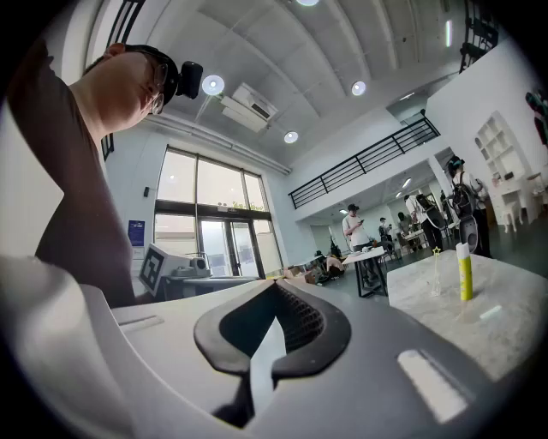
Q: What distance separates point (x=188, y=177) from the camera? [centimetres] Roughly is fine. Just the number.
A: 298
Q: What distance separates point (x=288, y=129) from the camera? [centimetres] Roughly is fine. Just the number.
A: 469
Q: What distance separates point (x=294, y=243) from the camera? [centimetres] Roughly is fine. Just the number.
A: 474
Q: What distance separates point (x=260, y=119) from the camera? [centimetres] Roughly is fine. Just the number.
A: 340
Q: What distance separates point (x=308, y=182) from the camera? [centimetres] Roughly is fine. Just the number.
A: 503
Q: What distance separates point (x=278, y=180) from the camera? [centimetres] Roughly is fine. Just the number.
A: 547
